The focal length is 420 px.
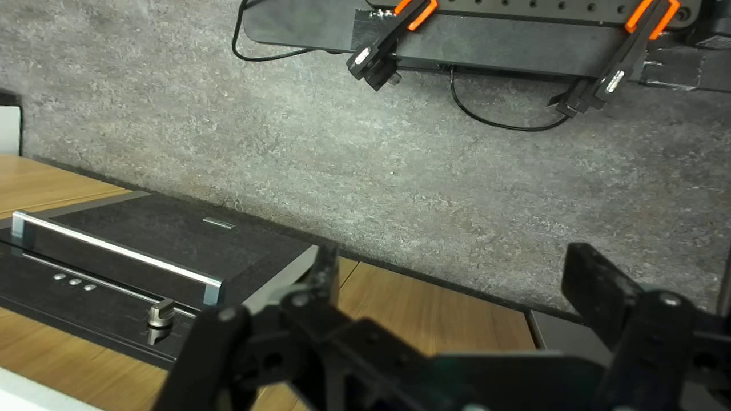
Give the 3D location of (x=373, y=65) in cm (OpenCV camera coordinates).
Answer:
(0.7, -14.4, 42.6)

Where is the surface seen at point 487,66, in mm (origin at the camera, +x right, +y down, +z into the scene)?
(123, -143, 427)

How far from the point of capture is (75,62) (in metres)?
1.370

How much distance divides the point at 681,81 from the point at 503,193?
25.07 inches

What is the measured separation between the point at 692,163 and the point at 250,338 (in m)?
1.277

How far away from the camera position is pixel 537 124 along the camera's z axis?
112.2 centimetres

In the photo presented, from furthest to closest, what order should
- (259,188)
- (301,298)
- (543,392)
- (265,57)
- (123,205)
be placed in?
(259,188) → (265,57) → (123,205) → (301,298) → (543,392)

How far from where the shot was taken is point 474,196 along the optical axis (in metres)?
1.189

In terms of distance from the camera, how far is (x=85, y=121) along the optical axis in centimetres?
140.2

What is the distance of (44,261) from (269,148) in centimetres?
67.1

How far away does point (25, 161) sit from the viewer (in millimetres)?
1338

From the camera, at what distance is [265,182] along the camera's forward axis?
131.9 centimetres

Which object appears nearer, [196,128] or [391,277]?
[391,277]

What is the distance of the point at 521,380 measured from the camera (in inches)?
3.49

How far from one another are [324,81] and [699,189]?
40.51 inches

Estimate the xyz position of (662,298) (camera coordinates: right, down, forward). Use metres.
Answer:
(0.081, 0.025, 0.114)

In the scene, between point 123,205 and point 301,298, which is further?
point 123,205

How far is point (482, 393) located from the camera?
7.8cm

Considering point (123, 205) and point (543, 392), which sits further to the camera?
point (123, 205)

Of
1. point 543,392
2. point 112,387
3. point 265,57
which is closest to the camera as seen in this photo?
point 543,392

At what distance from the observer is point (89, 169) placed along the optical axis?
143.8 cm

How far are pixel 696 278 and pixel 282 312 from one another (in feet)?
4.340

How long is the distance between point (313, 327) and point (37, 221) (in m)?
0.937
